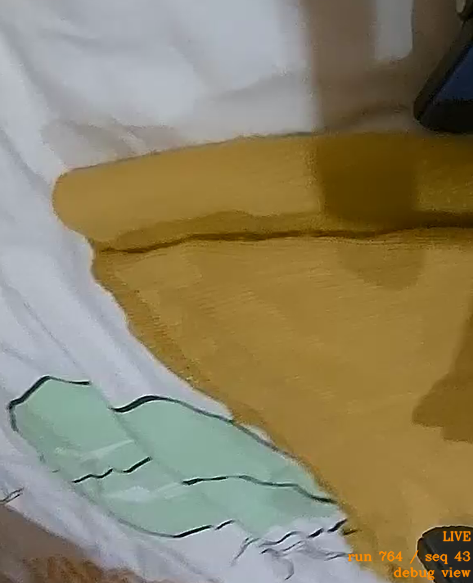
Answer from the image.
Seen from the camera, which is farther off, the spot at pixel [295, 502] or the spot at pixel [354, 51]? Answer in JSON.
{"estimate": "spot at pixel [295, 502]"}
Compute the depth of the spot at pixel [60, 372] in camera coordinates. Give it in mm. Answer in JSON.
{"estimate_mm": 305}
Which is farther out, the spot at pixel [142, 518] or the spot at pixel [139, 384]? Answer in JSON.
{"estimate": "spot at pixel [142, 518]"}
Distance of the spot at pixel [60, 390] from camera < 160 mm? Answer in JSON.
{"estimate": false}
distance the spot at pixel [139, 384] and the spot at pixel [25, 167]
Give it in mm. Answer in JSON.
{"estimate_mm": 136}
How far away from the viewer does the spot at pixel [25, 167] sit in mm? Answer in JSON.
{"estimate_mm": 191}
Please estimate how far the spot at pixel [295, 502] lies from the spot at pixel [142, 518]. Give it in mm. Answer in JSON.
{"estimate_mm": 151}
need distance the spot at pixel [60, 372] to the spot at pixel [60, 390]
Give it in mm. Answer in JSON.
{"estimate_mm": 21}
